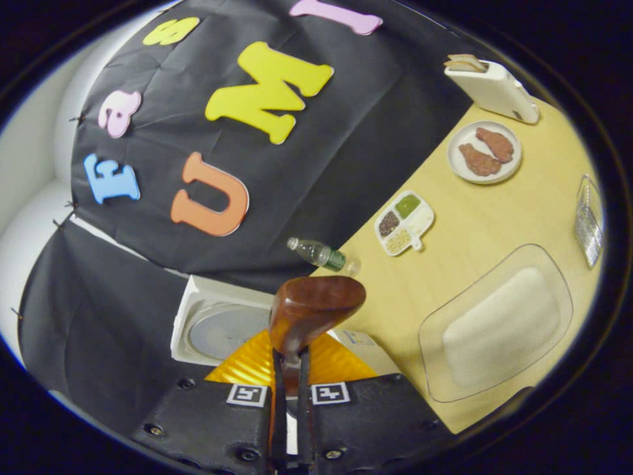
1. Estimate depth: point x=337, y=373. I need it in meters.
From the viewpoint of this photo, point x=337, y=373 is 0.080 metres away.
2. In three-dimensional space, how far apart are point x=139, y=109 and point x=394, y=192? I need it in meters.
Measured point to point, point x=139, y=109 and point x=394, y=192 are 1.028 metres apart.
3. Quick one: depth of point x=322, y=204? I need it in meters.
The depth of point x=322, y=204 is 0.738 metres.
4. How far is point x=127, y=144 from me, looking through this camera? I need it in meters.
The distance between the camera and point x=127, y=144 comes out to 0.501 metres.
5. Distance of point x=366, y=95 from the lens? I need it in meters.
The distance from the camera to point x=366, y=95 is 0.494 metres.
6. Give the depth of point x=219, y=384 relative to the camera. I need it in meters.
Relative to the camera, point x=219, y=384 sits at a depth of 0.056 metres.
